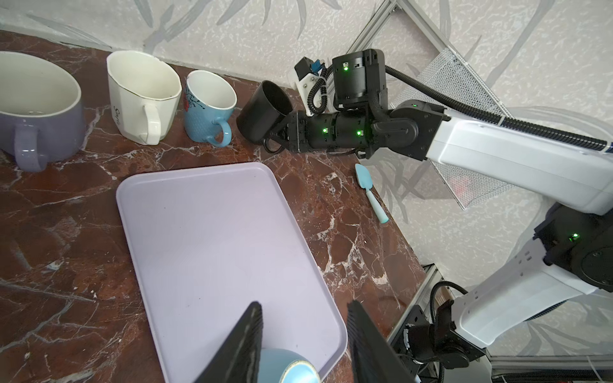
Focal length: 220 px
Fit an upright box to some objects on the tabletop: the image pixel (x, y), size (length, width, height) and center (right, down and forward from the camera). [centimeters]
white mug: [145, 92]; [11.6, 8.5, 11.2]; [-24.0, -10.8, 33.0] cm

